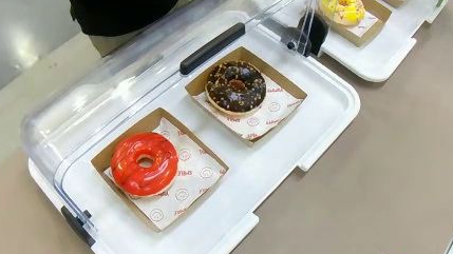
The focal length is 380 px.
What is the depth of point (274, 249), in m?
0.500
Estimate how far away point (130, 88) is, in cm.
37.1
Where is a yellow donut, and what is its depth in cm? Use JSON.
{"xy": [339, 5], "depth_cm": 68.9}
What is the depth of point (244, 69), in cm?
58.3
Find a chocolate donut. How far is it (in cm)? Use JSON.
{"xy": [236, 85], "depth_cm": 57.0}
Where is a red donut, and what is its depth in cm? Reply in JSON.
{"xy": [137, 179], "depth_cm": 48.1}
